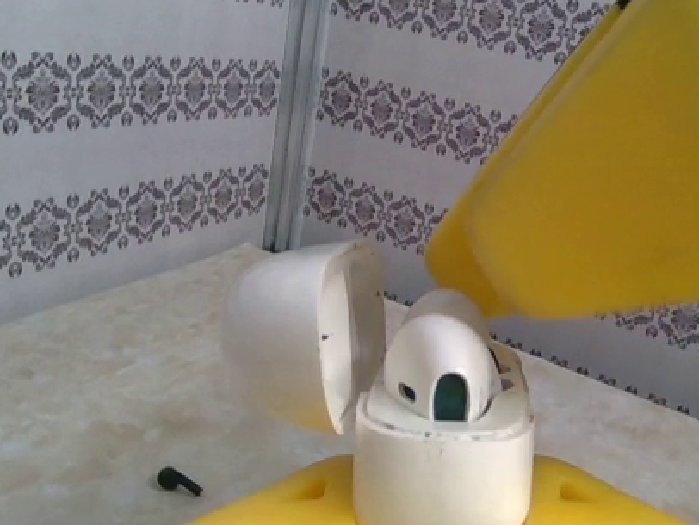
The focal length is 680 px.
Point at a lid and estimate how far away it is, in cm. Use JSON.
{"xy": [302, 329], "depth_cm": 7.0}
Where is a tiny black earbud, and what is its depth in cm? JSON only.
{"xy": [167, 479], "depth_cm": 45.6}
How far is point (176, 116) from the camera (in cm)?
73.9
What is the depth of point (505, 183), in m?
0.071
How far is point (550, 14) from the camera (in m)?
0.734
